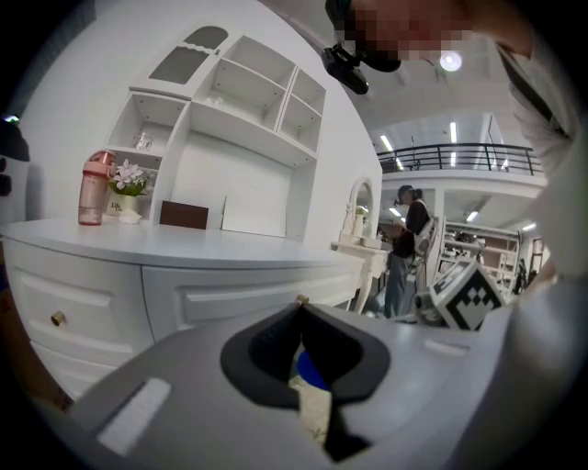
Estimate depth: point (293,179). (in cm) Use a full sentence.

The distance from the camera to point (293,179) is 92.2 cm.

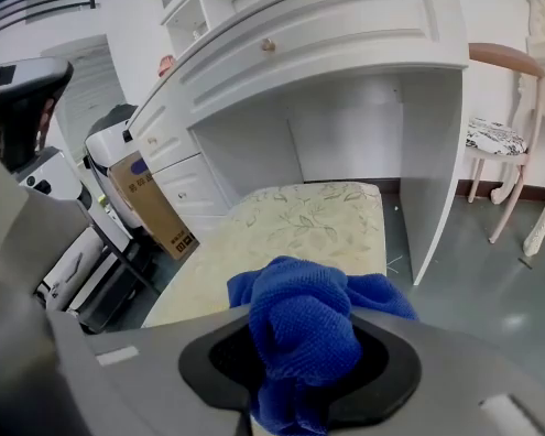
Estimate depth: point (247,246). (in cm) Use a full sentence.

The distance from the camera to point (247,246) is 19.5 cm.

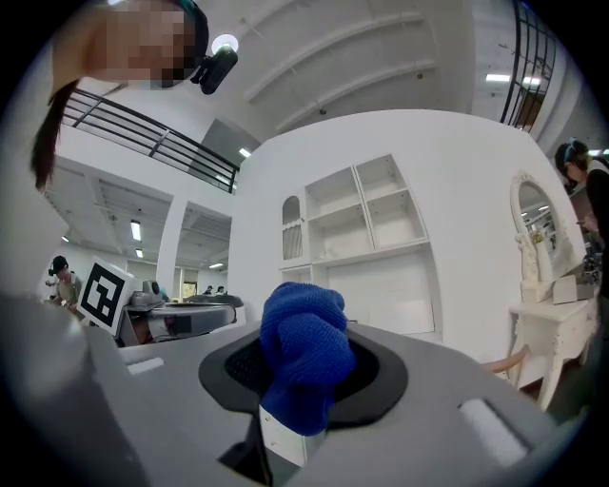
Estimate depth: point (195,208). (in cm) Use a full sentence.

The distance from the camera to point (195,208) is 185.1 cm.

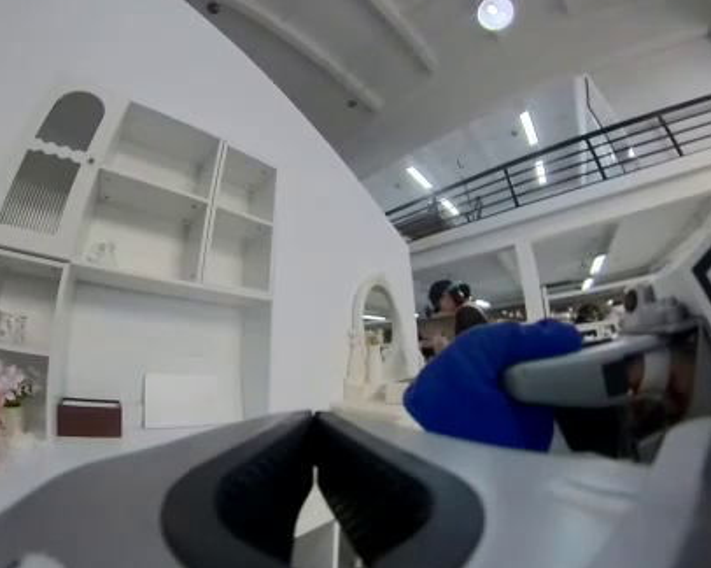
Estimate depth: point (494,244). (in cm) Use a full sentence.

The distance from the camera to point (494,244) is 385.4 cm.

